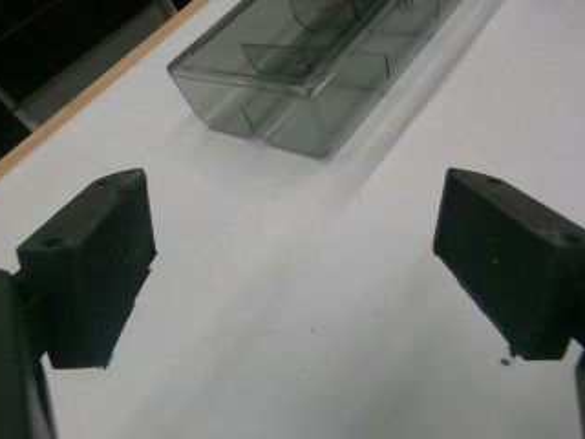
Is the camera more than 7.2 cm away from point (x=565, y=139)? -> yep
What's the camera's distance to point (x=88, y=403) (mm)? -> I'd estimate 172 mm.
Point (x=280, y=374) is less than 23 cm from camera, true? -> yep
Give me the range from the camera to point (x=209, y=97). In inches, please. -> About 9.7 in from the camera.
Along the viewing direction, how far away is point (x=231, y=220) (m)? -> The depth is 0.215 m.
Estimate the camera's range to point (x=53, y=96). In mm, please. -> Maybe 1480 mm.
